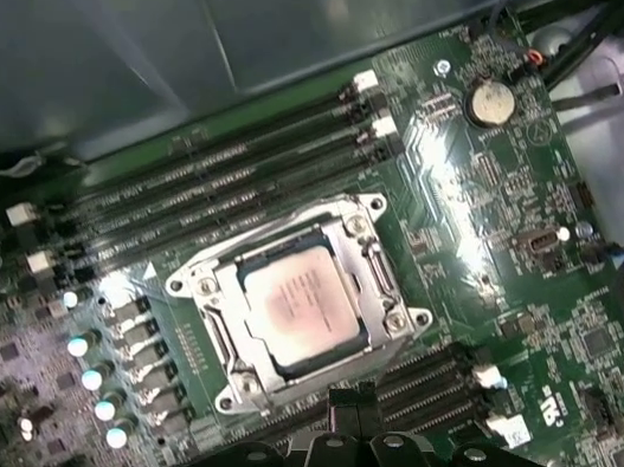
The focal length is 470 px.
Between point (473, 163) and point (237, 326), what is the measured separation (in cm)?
12.8

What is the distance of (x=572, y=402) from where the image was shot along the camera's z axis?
0.217 meters

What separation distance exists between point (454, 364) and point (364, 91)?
0.412ft

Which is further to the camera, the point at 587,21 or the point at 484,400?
the point at 587,21

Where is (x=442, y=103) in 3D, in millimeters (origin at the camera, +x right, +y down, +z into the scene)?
(60, -60, 211)

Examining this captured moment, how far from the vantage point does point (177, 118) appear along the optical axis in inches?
7.85

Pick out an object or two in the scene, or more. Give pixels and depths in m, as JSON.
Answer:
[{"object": "cpu cover", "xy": [359, 260], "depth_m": 0.203}, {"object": "green motherboard", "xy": [507, 232], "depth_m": 0.214}]

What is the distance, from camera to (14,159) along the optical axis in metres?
0.178

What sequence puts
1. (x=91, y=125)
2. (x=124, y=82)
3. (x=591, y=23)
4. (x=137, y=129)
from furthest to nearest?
1. (x=591, y=23)
2. (x=137, y=129)
3. (x=91, y=125)
4. (x=124, y=82)

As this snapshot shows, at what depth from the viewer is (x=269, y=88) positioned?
20.2 cm

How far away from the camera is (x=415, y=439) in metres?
0.114

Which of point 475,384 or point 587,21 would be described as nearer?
point 475,384

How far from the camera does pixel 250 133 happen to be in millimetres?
204

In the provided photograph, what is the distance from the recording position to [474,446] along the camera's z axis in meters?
0.106

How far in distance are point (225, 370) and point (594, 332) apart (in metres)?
0.171

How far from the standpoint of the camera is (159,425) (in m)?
0.205

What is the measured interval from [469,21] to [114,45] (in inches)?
6.27

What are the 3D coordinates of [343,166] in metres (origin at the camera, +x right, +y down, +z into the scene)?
(0.014, -0.030, 0.205)
